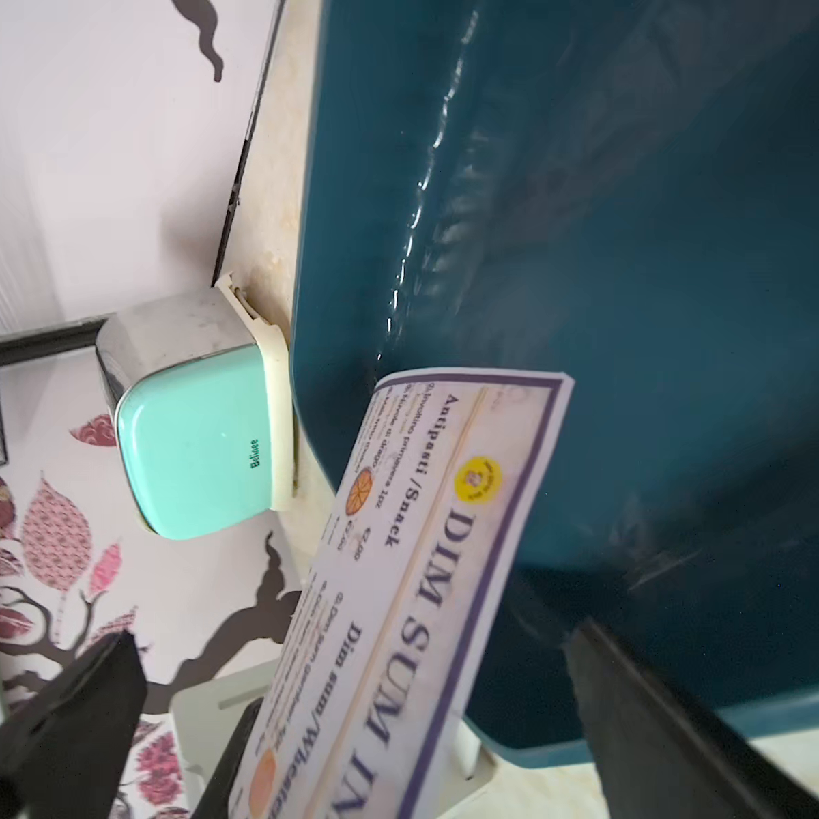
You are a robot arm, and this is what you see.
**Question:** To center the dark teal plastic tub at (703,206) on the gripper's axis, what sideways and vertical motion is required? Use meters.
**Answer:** 0.114 right; 0.072 up

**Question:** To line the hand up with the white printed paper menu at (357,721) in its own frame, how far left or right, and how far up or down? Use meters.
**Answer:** 0.001 left; 0.032 down

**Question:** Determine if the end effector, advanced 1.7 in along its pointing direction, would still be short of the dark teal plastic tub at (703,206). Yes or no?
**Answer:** yes

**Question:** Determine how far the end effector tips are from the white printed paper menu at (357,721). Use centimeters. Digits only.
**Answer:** 3.3

